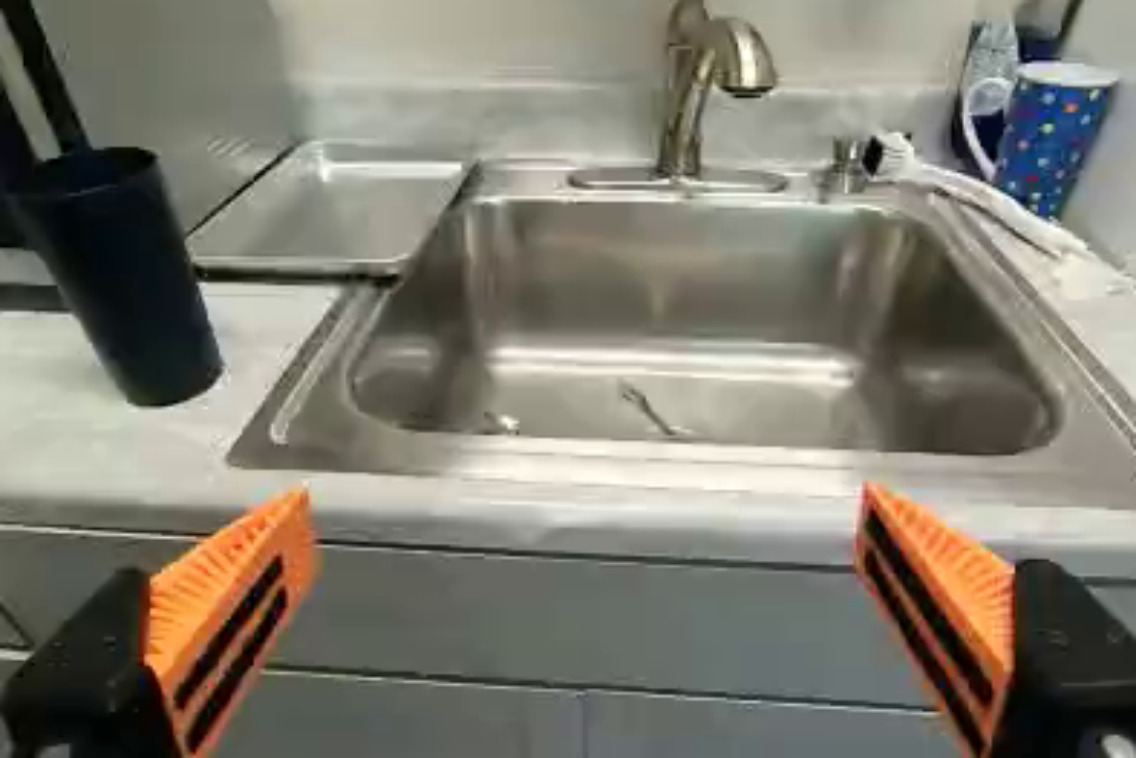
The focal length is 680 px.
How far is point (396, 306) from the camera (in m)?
0.586
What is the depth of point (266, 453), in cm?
43.4
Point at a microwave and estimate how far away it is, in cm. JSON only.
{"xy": [151, 18], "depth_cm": 54.1}
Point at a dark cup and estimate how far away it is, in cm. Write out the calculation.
Position in the image: (122, 286)
Endpoints: (63, 151), (198, 393)
Span in pixels = sqrt((198 - 63)**2 + (393 - 151)**2) = 277 px
Actual span ~ 17.5 cm
Depth = focal length * actual span / span in pixels = 680 * 17.5 / 277 = 43.0 cm
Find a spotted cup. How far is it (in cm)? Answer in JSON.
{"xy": [1050, 142], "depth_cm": 64.0}
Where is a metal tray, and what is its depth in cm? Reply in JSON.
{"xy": [338, 214], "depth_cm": 69.2}
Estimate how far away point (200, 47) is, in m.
0.608
